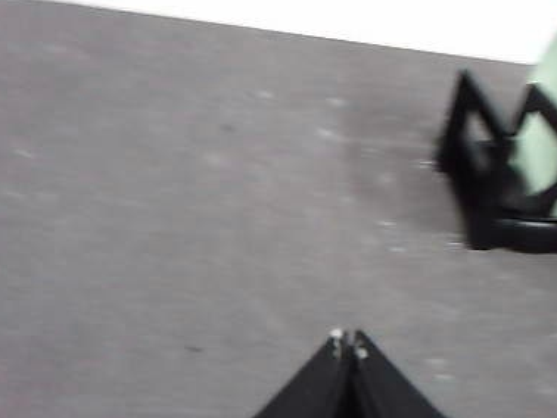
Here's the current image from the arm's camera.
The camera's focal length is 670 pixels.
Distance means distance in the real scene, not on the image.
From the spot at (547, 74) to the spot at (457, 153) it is 10.1 centimetres.
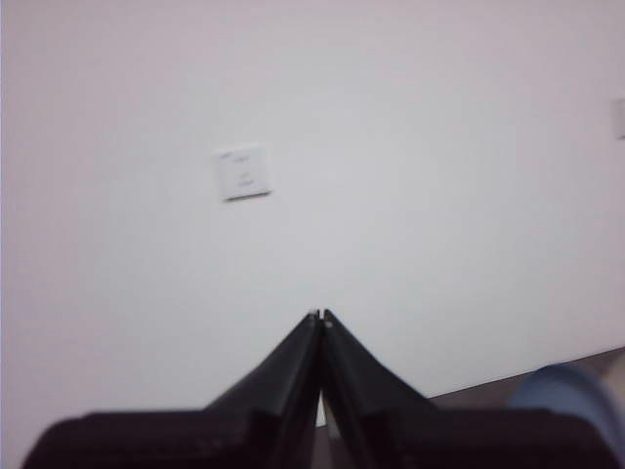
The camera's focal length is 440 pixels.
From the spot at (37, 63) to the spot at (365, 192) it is 62.6 centimetres.
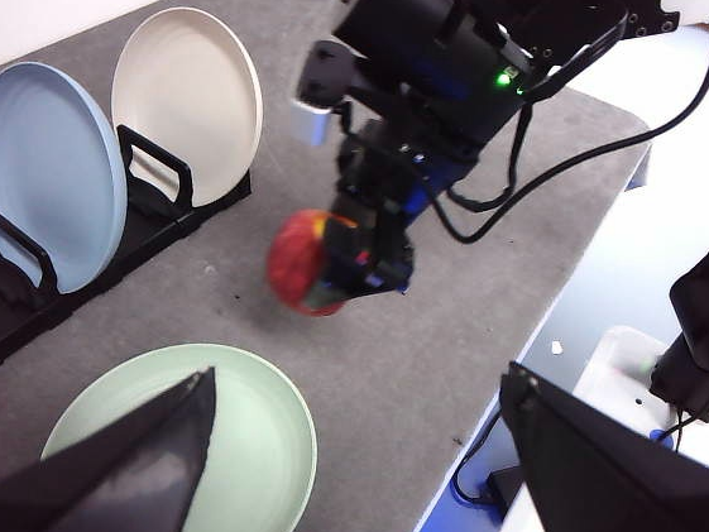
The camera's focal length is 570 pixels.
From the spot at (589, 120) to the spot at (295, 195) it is 46.4 centimetres.
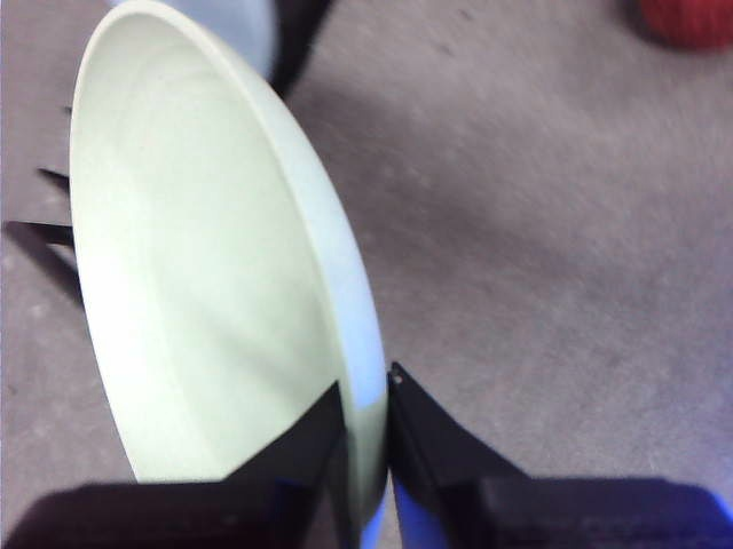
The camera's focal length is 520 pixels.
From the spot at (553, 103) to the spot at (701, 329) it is 14.3 centimetres.
